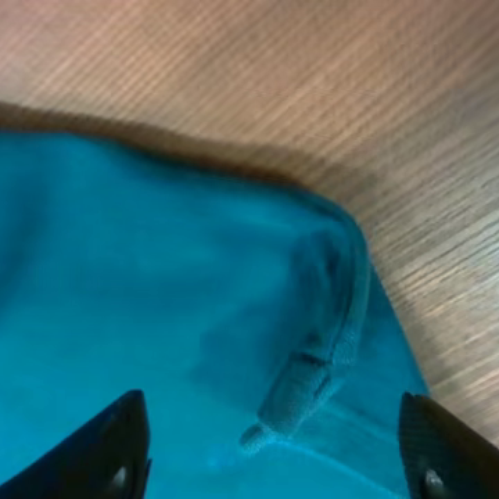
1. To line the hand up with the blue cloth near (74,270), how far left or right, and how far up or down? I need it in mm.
In the wrist camera view, aligning the jaws with the blue cloth takes a move of 72 millimeters left and 1 millimeter up.
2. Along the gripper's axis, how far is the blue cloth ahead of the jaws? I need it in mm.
In the gripper's forward direction, the gap from the tips to the blue cloth measures 64 millimeters.
